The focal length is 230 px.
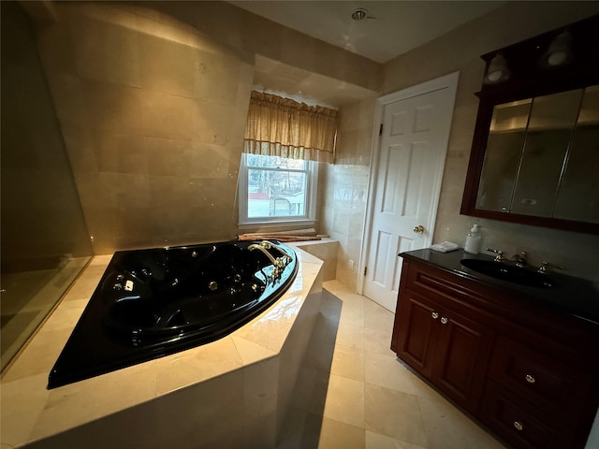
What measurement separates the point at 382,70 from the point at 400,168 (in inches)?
38.2

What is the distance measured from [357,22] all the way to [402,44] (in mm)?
478

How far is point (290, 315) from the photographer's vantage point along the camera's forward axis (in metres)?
1.17

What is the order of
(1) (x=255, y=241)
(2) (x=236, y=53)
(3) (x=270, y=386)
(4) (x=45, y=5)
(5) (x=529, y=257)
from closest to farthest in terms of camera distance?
(3) (x=270, y=386), (4) (x=45, y=5), (5) (x=529, y=257), (2) (x=236, y=53), (1) (x=255, y=241)

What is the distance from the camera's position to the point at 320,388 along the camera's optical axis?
1424mm

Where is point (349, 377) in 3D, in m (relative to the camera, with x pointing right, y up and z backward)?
(0.33, -1.00, -1.52)

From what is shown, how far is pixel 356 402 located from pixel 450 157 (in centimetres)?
179

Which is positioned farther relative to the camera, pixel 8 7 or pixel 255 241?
pixel 255 241

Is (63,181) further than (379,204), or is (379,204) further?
(379,204)

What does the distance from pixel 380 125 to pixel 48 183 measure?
2.59m

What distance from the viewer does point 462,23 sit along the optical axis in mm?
1642

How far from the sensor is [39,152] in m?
1.35

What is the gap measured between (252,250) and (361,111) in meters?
1.84

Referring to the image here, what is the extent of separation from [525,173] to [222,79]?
206 centimetres

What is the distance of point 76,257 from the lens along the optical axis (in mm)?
1655

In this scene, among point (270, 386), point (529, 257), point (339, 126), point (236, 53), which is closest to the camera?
point (270, 386)

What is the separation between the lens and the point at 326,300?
2.47 metres

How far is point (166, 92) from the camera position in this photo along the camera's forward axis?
1.56 m

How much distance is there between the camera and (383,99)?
2229mm

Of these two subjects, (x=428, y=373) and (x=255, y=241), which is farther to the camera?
(x=255, y=241)

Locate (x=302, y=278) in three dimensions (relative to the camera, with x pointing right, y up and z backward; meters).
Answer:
(0.02, -0.37, -1.61)

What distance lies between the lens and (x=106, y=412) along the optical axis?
680 millimetres

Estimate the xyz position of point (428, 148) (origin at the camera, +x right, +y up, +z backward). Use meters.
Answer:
(1.06, 0.63, -1.92)
